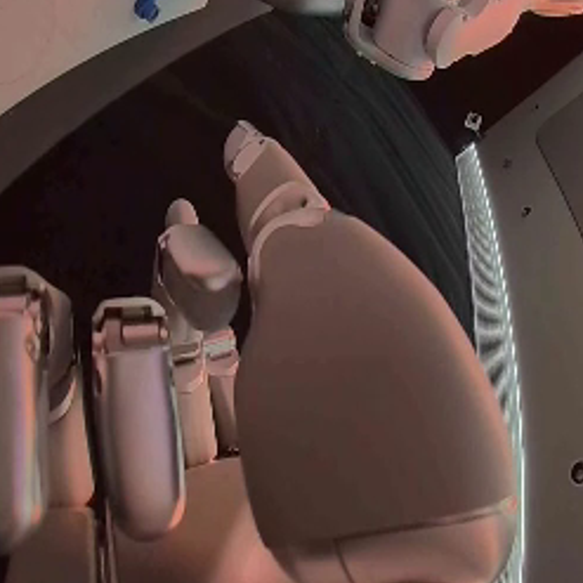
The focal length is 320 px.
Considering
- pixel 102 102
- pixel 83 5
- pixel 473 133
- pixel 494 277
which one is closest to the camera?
pixel 83 5

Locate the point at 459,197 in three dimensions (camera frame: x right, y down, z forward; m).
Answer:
(1.417, -0.615, 2.428)

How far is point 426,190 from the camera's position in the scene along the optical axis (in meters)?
1.921

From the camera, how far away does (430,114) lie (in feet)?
9.006

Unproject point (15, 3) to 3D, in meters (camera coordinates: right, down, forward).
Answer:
(-0.169, -0.142, 0.115)

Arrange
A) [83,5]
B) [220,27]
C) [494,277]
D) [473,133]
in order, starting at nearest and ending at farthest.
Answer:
[83,5], [220,27], [494,277], [473,133]

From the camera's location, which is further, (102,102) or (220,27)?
(220,27)

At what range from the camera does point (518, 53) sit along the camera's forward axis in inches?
86.16

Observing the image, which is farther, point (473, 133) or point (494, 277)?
point (473, 133)

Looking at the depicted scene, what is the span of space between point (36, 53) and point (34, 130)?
3.51 inches

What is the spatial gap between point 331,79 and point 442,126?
176.5 centimetres

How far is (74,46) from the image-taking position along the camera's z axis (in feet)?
0.647

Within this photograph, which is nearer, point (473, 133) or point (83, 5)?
point (83, 5)

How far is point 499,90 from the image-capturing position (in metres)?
2.439

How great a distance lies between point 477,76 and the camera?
2.432 m

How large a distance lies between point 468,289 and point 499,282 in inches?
8.38

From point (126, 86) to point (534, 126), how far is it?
2990 millimetres

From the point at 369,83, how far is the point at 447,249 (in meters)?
1.022

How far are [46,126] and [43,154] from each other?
1.27 inches

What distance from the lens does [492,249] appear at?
188.1 cm

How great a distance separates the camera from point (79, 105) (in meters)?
0.275

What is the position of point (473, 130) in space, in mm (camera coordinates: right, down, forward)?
(1829, -1243, 2722)

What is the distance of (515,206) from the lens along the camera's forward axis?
1.882m
